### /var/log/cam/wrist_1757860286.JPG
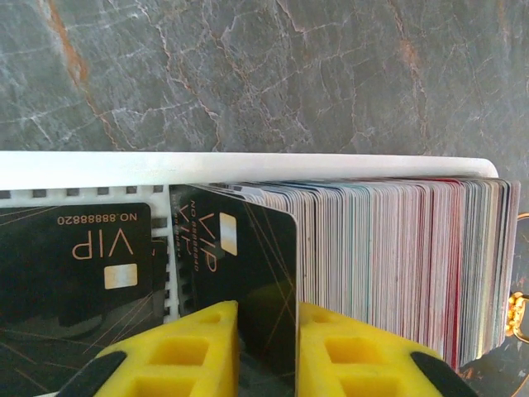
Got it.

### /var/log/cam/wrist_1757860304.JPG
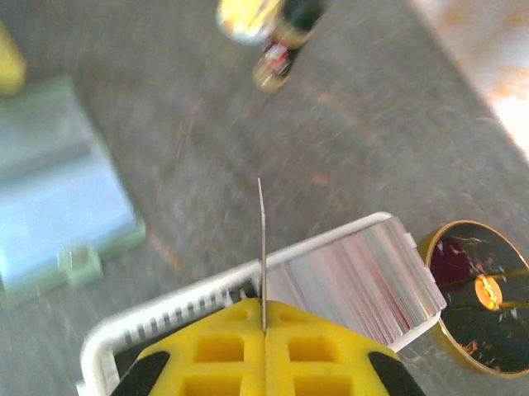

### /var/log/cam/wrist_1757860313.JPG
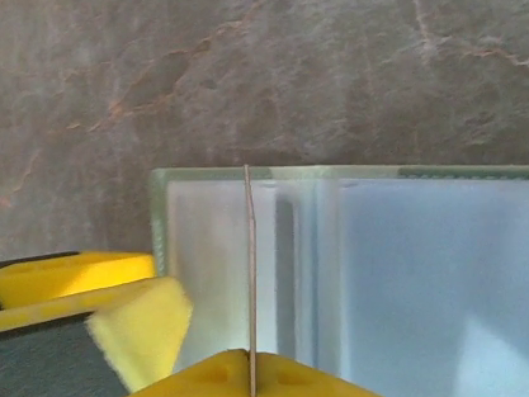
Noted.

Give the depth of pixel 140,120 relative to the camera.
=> Pixel 140,120 appears at a camera distance of 0.211 meters.
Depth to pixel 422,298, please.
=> Seen from the camera, pixel 422,298 lies at a depth of 0.115 meters.
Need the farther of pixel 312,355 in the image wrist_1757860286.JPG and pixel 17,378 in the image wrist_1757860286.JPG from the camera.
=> From the camera's viewpoint, the farther of pixel 312,355 in the image wrist_1757860286.JPG and pixel 17,378 in the image wrist_1757860286.JPG is pixel 17,378 in the image wrist_1757860286.JPG.
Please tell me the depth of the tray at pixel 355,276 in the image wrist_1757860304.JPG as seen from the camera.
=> The tray at pixel 355,276 in the image wrist_1757860304.JPG appears at a camera distance of 0.250 meters.
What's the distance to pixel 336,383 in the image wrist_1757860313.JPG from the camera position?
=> The camera depth at pixel 336,383 in the image wrist_1757860313.JPG is 0.078 meters.
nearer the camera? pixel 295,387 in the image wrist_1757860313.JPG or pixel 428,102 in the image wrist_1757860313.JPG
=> In the comparison between pixel 295,387 in the image wrist_1757860313.JPG and pixel 428,102 in the image wrist_1757860313.JPG, the closer to the camera is pixel 295,387 in the image wrist_1757860313.JPG.
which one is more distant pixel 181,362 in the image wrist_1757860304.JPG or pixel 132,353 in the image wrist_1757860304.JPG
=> Comparing pixel 132,353 in the image wrist_1757860304.JPG and pixel 181,362 in the image wrist_1757860304.JPG, the more distant object is pixel 132,353 in the image wrist_1757860304.JPG.
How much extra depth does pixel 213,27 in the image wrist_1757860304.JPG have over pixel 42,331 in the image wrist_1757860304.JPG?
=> The distance from the camera to pixel 213,27 in the image wrist_1757860304.JPG exceeds that to pixel 42,331 in the image wrist_1757860304.JPG by 0.158 meters.
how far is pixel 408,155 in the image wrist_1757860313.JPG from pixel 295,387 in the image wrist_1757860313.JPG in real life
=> The segment joining pixel 295,387 in the image wrist_1757860313.JPG and pixel 408,155 in the image wrist_1757860313.JPG has a length of 0.071 meters.
